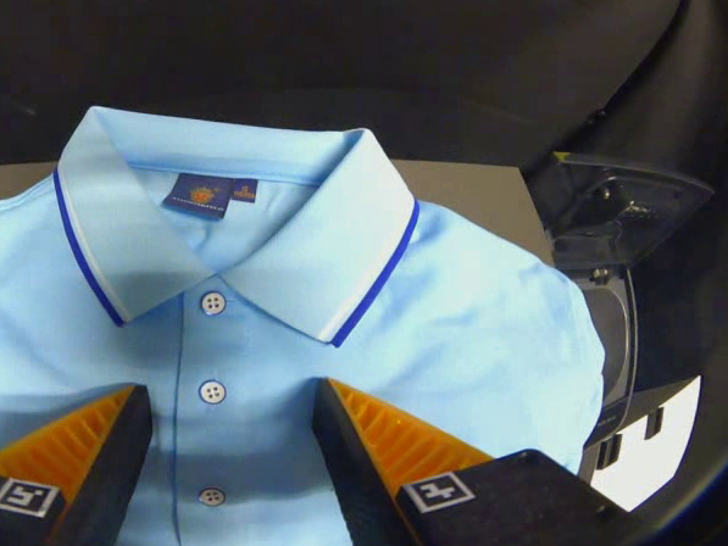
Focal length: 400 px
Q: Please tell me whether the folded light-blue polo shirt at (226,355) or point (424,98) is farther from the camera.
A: Probably point (424,98).
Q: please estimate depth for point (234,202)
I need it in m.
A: Roughly 0.185 m from the viewpoint.
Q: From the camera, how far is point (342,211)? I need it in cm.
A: Depth: 17.8 cm.
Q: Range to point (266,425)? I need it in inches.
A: Its depth is about 5.6 in.
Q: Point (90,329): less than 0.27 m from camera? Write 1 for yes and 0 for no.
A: 1
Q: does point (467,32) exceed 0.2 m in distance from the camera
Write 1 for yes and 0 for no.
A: 1
